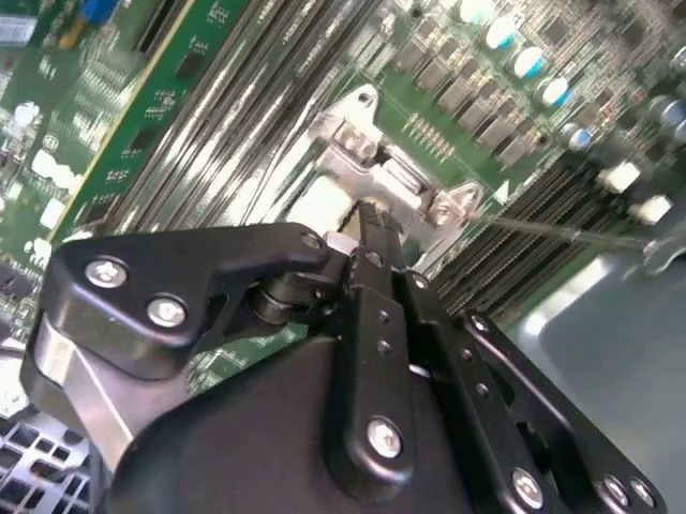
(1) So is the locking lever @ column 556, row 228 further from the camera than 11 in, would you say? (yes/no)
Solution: No
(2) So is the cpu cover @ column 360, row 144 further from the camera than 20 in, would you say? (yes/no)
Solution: No
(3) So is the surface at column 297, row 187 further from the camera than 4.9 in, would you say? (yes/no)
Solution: Yes
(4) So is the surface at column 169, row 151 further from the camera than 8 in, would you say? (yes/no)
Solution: No
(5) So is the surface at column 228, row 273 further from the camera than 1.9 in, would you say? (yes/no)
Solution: Yes
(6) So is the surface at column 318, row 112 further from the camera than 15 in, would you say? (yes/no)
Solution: No
